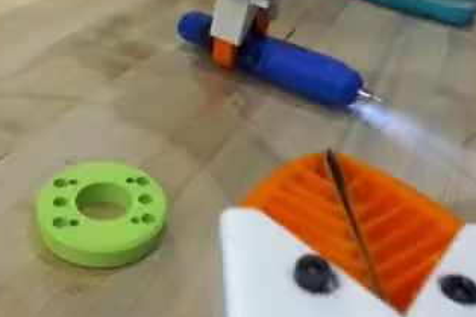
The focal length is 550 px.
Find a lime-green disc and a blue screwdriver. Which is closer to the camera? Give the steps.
Lime-green disc: pixel (102, 208), depth ≈ 39.4 cm
Blue screwdriver: pixel (294, 67), depth ≈ 55.1 cm
Depths: 39.4 < 55.1
Closer: lime-green disc
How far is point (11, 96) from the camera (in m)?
0.508
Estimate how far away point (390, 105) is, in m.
0.577
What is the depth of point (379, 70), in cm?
64.2
